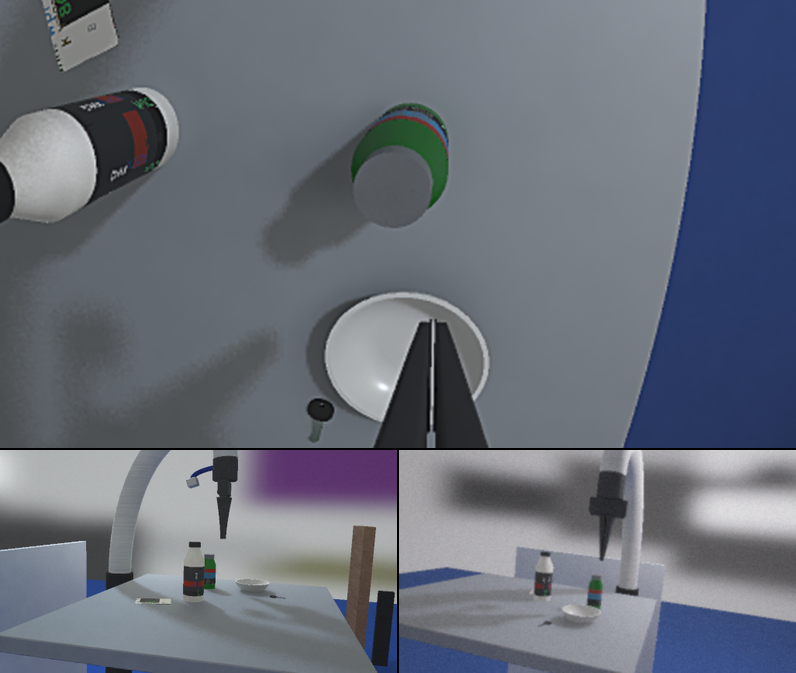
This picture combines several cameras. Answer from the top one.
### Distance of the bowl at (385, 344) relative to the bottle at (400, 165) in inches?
roughly 6.8in

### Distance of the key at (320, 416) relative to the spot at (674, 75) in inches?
roughly 12.7in

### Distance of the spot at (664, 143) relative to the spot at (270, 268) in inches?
roughly 10.0in

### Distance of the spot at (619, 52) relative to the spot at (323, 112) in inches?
roughly 6.7in

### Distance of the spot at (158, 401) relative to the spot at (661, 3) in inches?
roughly 17.7in

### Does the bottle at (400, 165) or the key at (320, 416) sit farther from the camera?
I'd go with the key.

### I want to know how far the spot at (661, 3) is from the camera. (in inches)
Approximately 10.2in.

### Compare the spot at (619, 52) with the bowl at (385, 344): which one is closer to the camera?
The spot at (619, 52), it seems.

